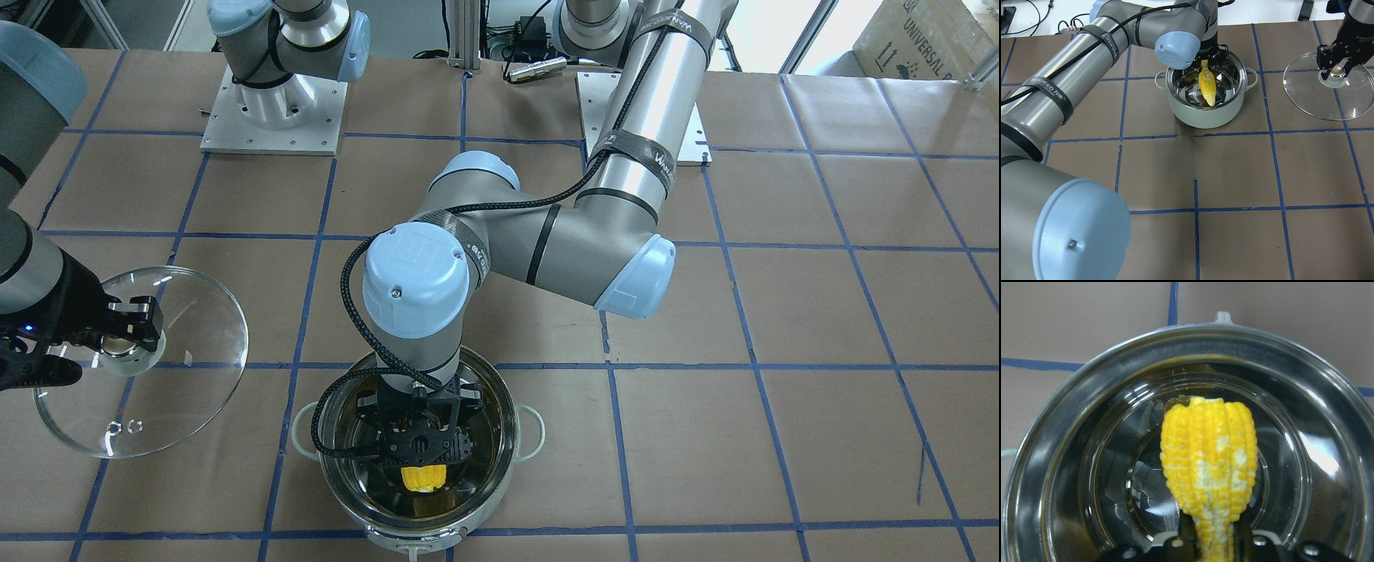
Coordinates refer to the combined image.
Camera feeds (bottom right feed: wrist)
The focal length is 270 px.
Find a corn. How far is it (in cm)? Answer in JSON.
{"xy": [1209, 458], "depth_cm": 12.6}
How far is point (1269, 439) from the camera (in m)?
0.25
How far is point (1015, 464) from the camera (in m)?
0.15
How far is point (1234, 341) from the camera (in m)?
0.16
